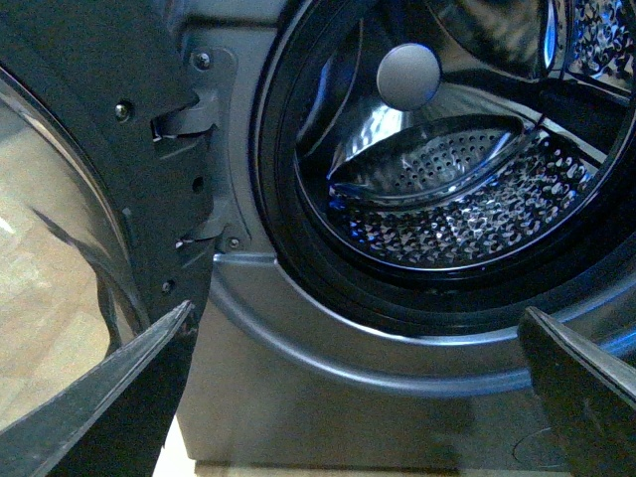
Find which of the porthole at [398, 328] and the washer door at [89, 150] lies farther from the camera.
The porthole

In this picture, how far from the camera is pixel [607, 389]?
7.1 centimeters

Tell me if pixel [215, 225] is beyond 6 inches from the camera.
Yes

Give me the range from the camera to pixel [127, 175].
21.6 centimeters

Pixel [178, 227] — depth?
26.9 centimeters

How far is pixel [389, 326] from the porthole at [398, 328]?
1.2 centimeters

